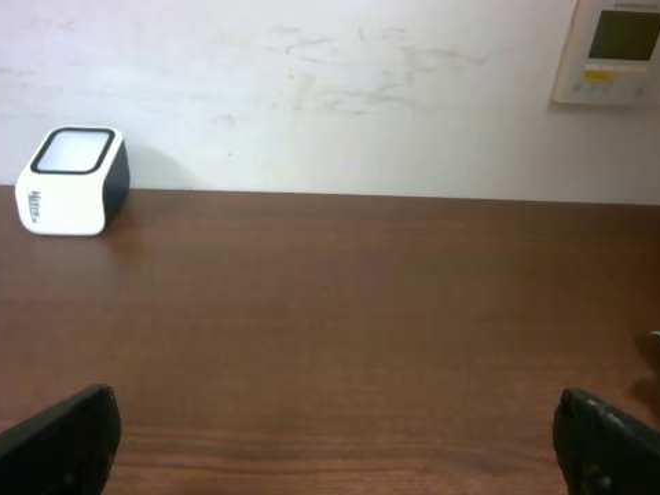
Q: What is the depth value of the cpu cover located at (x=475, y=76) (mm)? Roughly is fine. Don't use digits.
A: Not in this picture
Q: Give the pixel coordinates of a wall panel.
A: (x=637, y=51)
